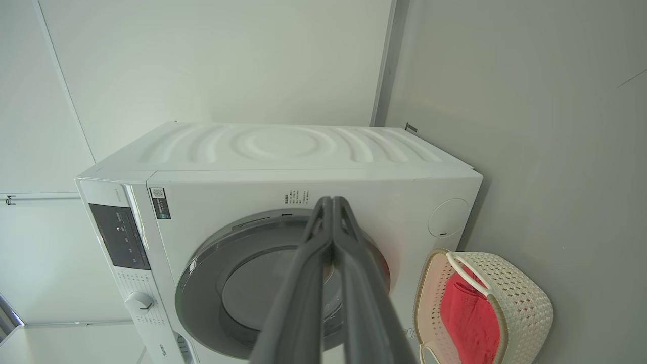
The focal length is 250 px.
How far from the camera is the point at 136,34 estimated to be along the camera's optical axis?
0.659 m

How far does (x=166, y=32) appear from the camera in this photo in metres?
0.669

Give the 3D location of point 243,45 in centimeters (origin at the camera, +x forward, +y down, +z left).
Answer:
(70.8, -38.2, 22.5)

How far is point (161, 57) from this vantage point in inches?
27.21

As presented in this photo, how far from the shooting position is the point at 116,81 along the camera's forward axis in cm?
69.6

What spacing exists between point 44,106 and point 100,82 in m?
0.210

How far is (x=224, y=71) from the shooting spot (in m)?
0.729

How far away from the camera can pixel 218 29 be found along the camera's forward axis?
2.249ft

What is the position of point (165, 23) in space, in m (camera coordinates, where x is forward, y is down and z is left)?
(0.662, -0.424, 0.425)

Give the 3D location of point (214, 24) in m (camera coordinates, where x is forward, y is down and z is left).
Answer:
(0.679, -0.429, 0.298)

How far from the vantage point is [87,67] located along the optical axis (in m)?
0.676

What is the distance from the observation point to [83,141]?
2.474ft

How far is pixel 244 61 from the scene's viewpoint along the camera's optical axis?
72.3 cm

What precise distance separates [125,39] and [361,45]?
26.09 inches
